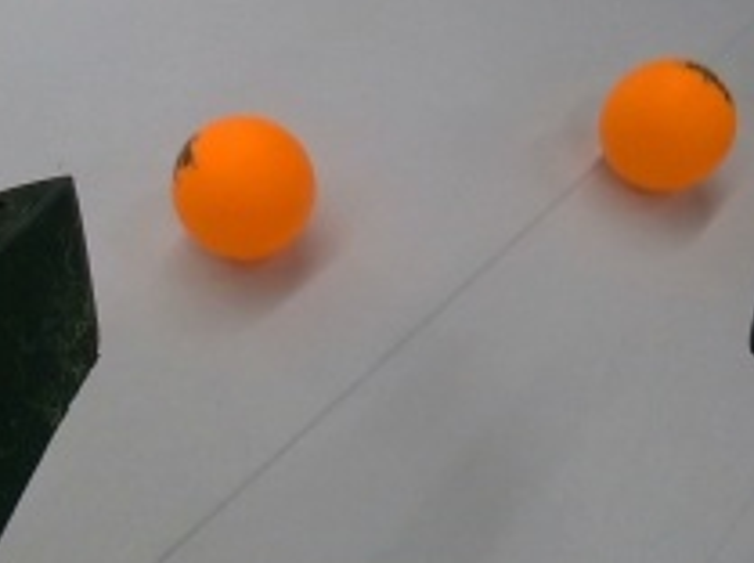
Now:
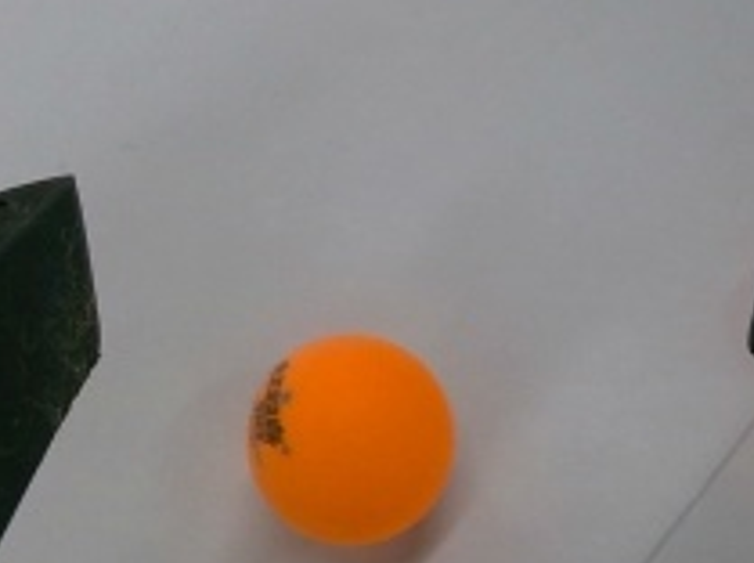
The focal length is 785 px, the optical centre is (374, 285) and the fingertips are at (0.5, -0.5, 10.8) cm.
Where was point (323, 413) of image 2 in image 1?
[222, 148]
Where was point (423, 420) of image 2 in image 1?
[296, 171]
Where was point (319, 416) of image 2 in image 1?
[219, 149]
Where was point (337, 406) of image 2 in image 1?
[232, 144]
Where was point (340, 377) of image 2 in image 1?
[237, 132]
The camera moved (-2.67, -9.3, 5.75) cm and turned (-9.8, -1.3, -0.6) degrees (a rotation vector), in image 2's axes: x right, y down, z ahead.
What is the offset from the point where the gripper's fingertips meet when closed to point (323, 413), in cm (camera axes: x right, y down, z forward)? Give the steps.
Match in image 1: (222, 148)
Lens distortion: small
Without the rotation = (222, 148) rotated by (9.8, 1.3, 0.6) degrees = (236, 3)
Shift in y = 3 - 413 = -410 px
Pixels from centre = 3 - 285 = -282 px
Depth = (focal length · move down - pixels from centre · move ahead) / shift = (785 · (-9.3) - (-282) · 5.75) / (-410) = (-7300.5 - (-1621.5)) / (-410) = -5679 / (-410) = 13.9 cm
Right of the camera = (x - centre x) · depth / focal length = (323 - 374) · 13.9 / 785 = -0.9 cm
Down from the camera = (y - centre y) · depth / focal length = (413 - 285) · 13.9 / 785 = 2.3 cm
Offset = (right, down, depth) - fingertips = (-0.9, 2.3, 13.9) - (0.5, -0.5, 10.8) = (-1.4, 2.8, 3.1) cm
Between the fingers? no
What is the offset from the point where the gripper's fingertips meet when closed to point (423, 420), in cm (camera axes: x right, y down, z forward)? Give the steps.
Match in image 1: (296, 171)
Lens distortion: small
Without the rotation = (296, 171) rotated by (9.8, 1.3, 0.6) degrees = (313, 29)
Shift in y = 29 - 420 = -391 px
Pixels from centre = 29 - 285 = -256 px
Depth = (focal length · move down - pixels from centre · move ahead) / shift = (785 · (-9.3) - (-256) · 5.75) / (-391) = (-7300.5 - (-1472)) / (-391) = -5828.5 / (-391) = 14.9 cm
Right of the camera = (x - centre x) · depth / focal length = (423 - 374) · 14.9 / 785 = 0.9 cm
Down from the camera = (y - centre y) · depth / focal length = (420 - 285) · 14.9 / 785 = 2.6 cm
Offset = (right, down, depth) - fingertips = (0.9, 2.6, 14.9) - (0.5, -0.5, 10.8) = (0.4, 3.1, 4.1) cm
Between the fingers? no
